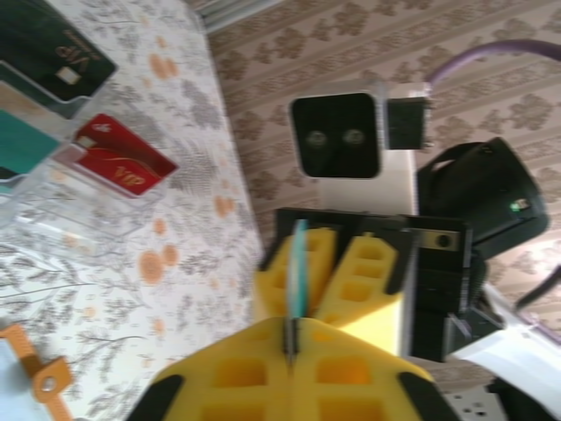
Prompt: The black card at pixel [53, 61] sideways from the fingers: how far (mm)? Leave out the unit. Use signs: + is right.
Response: -153

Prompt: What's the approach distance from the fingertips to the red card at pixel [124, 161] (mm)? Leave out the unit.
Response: 205

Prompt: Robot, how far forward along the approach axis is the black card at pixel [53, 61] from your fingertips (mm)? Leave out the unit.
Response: 170

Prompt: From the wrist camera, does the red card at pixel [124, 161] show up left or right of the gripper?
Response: left

